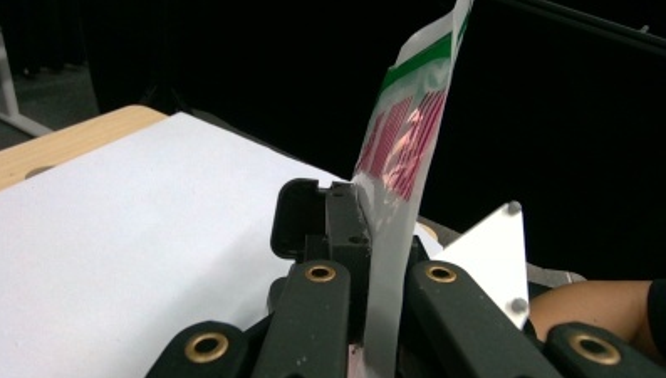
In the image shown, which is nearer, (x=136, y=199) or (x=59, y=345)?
(x=59, y=345)

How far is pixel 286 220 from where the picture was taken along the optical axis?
0.972 feet

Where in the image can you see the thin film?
[390,242]

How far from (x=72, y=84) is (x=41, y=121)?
436 millimetres

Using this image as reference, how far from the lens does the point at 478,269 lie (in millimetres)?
175

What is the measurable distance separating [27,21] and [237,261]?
219.0 cm

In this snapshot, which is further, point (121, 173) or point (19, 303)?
point (121, 173)

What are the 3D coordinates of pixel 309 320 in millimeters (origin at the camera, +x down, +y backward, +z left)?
(22, -60, 4)

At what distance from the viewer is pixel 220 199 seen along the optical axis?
49.2cm

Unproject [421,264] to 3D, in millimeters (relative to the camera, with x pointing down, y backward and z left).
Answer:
(16, -77, -19)

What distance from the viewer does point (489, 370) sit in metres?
0.050

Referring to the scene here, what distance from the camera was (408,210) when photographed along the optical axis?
0.250 ft

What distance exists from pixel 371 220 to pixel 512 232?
0.123 m

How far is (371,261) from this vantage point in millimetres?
83

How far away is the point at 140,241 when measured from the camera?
0.398m

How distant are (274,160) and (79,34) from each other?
216.4 centimetres

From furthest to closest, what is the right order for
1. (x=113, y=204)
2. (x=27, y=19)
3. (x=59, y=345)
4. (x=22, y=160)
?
1. (x=27, y=19)
2. (x=22, y=160)
3. (x=113, y=204)
4. (x=59, y=345)

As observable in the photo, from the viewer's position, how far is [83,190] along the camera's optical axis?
434 millimetres
